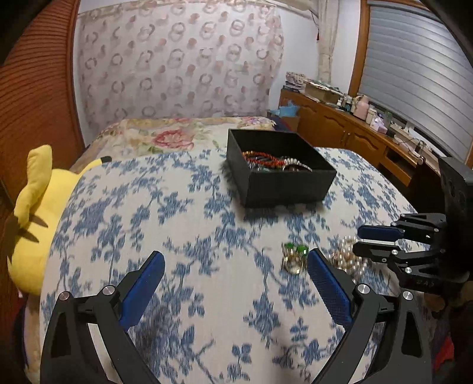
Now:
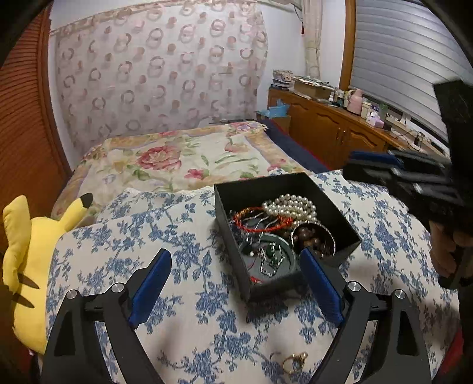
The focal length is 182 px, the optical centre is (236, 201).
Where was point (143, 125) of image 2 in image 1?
[158, 112]
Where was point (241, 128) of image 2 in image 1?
[251, 122]
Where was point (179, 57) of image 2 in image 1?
[198, 52]
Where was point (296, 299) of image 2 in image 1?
[285, 212]
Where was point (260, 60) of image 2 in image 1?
[275, 62]
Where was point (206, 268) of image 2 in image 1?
[216, 185]
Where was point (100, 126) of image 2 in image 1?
[117, 109]
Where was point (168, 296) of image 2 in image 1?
[182, 199]
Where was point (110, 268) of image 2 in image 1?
[135, 183]
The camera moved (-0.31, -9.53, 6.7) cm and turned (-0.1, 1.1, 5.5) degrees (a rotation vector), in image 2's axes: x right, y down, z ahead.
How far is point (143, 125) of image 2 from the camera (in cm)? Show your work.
Match in image 1: (158, 112)
Lens distortion: too large to triangulate
Estimated depth ~ 162.7 cm
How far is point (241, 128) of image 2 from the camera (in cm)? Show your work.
Match in image 1: (251, 122)
Lens distortion: too large to triangulate
Estimated depth ~ 124.3 cm
